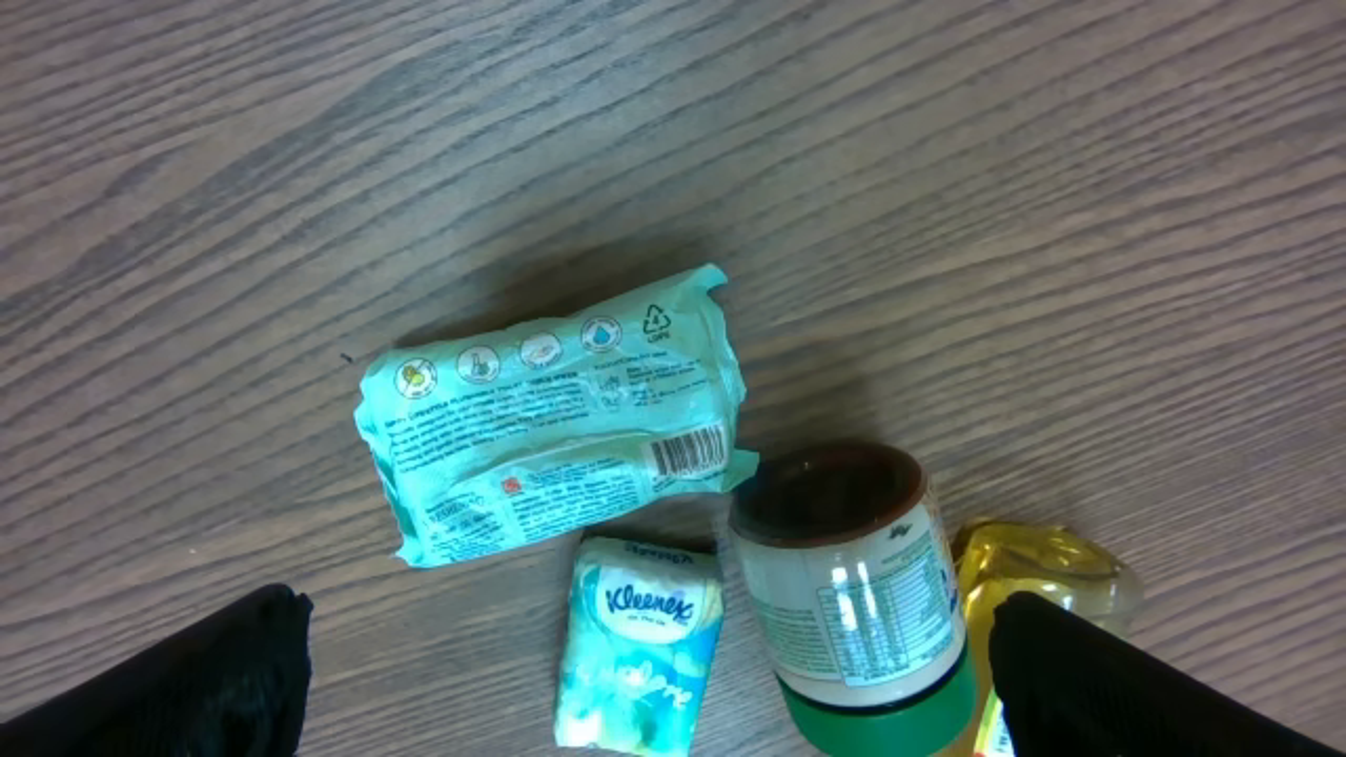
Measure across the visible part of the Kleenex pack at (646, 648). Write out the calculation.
Actual size ≈ 5.2 cm
Opposite edges: (565, 637), (712, 658)
Size in the image = √((712 − 565)² + (658 − 637)²) = 148 px
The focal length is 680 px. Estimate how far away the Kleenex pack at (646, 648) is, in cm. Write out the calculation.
Depth = focal length × actual size ÷ size in the image = 680 × 5.2 ÷ 148 = 23.9 cm
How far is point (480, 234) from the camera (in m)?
0.223
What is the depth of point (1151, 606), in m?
0.285
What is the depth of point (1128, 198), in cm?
23.9
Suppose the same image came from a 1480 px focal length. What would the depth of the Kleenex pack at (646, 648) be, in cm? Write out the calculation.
Depth = focal length × actual size ÷ size in the image = 1480 × 5.2 ÷ 148 = 52.0 cm
